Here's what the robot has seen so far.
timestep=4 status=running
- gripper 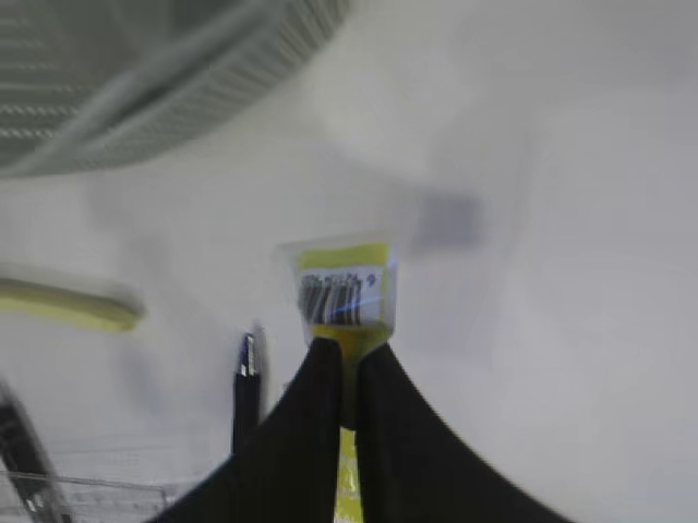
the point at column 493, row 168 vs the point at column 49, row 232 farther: the point at column 49, row 232
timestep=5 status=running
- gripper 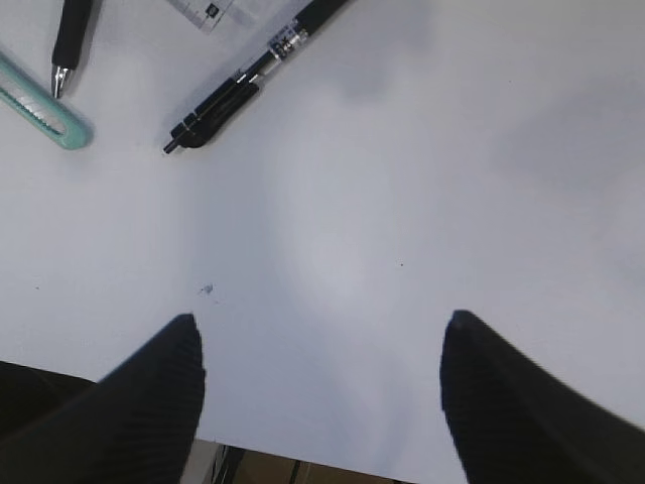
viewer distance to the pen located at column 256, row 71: 247mm
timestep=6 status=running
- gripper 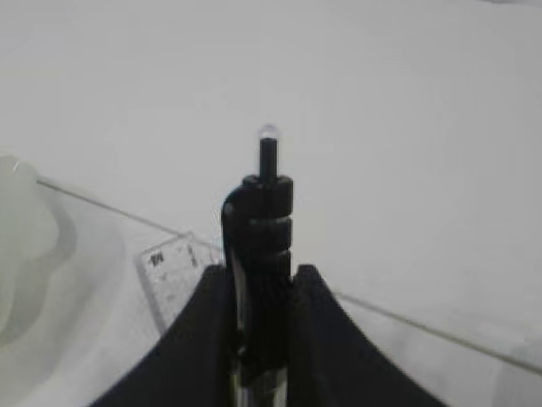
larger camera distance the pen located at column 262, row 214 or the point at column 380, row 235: the point at column 380, row 235
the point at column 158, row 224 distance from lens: 425mm
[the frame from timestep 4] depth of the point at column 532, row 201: 210mm
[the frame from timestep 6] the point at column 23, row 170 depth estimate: 385mm
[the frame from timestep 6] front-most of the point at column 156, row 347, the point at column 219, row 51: the point at column 156, row 347
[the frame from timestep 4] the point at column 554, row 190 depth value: 208mm
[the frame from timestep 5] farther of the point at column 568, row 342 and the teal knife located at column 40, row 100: the point at column 568, row 342
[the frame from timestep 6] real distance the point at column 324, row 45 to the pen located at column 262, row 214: 579mm
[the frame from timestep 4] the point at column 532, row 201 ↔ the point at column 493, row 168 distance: 20mm
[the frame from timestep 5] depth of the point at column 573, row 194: 278mm
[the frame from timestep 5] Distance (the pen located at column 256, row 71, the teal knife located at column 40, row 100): 108mm
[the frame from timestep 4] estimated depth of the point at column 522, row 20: 204mm
